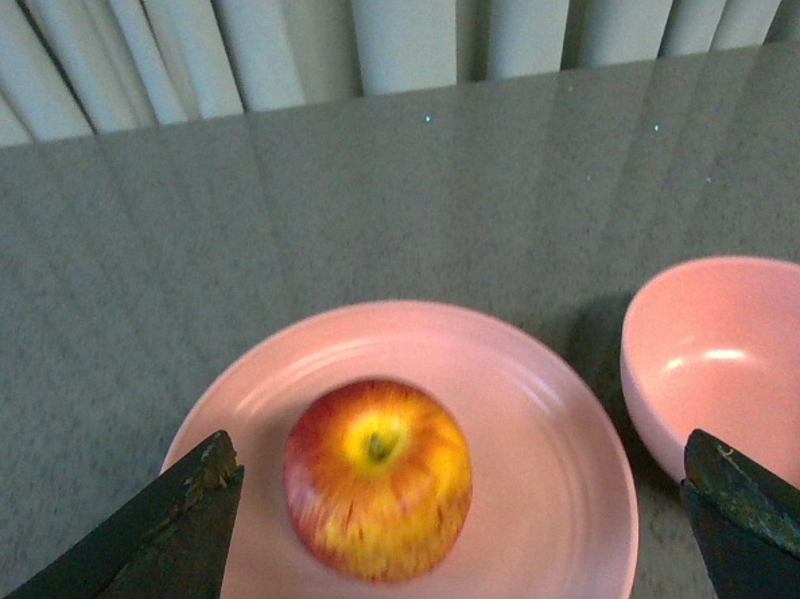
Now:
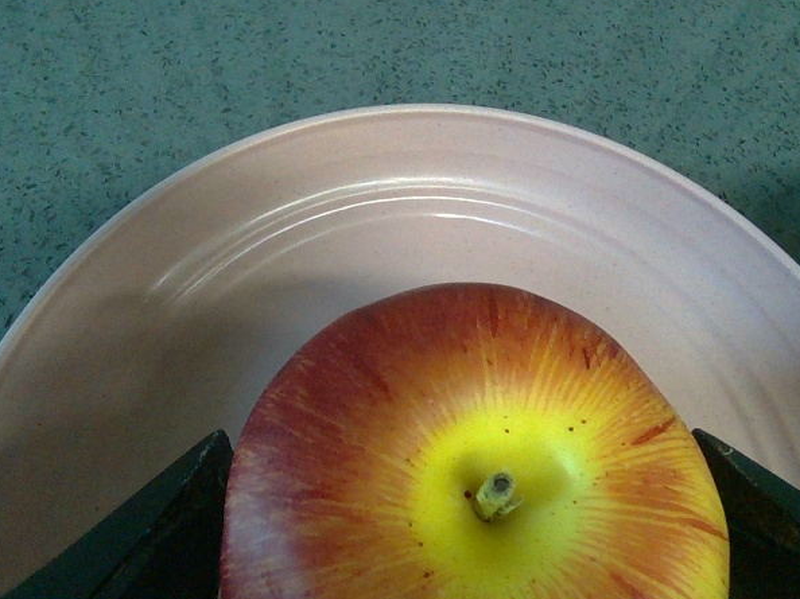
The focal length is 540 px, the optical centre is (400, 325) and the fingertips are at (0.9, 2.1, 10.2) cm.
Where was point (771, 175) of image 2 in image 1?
[572, 309]
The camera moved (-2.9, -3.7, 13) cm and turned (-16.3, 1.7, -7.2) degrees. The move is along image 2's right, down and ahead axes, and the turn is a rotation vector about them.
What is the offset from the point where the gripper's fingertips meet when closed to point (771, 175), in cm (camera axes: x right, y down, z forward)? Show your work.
Match in image 1: (572, 309)
Lens distortion: small
With the camera's turn undone = (572, 309) rotated by (16.3, -1.7, 7.2) degrees = (572, 173)
Shift in x = 572 - 771 = -199 px
Pixels from centre = 572 - 400 = 172 px
Depth = (focal length · move right - pixels from centre · move ahead) / shift = (540 · (-2.9) - 172 · 13) / (-199) = (-1566 - 2236) / (-199) = -3802 / (-199) = 19.1 cm
Right of the camera ≈ 13.3 cm
Down from the camera ≈ -5.4 cm
From the fingertips = (right, down, depth) - fingertips = (13.3, -5.4, 19.1) - (0.9, 2.1, 10.2) = (12.4, -7.5, 8.9) cm
Between the fingers? no
